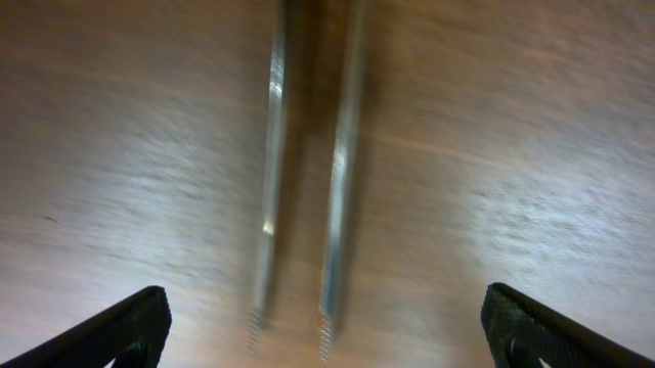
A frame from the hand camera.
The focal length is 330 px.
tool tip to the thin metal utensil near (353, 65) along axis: 4.6 cm.
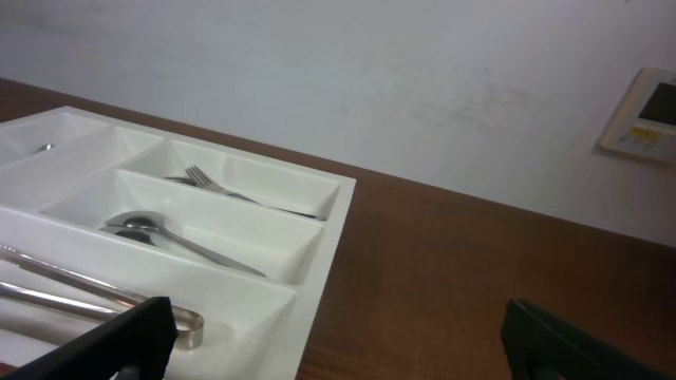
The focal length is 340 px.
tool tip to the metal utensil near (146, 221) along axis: 24.6 cm.
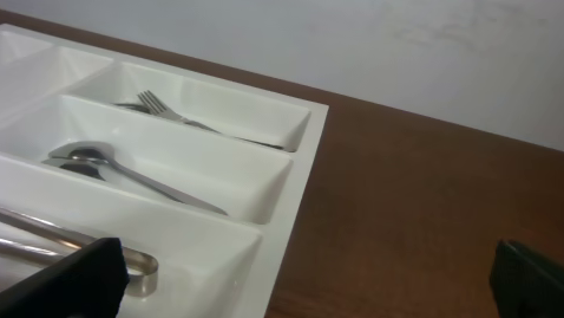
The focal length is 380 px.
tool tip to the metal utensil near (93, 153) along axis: 24.6 cm.
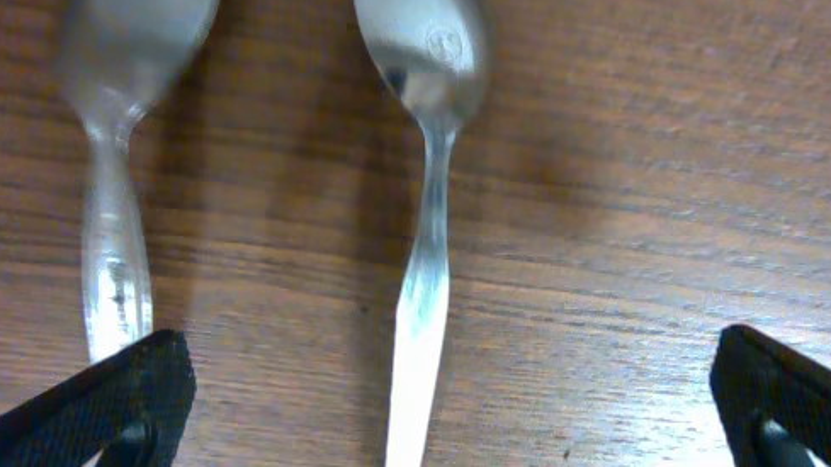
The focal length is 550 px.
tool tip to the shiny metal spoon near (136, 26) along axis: 2.4 cm.
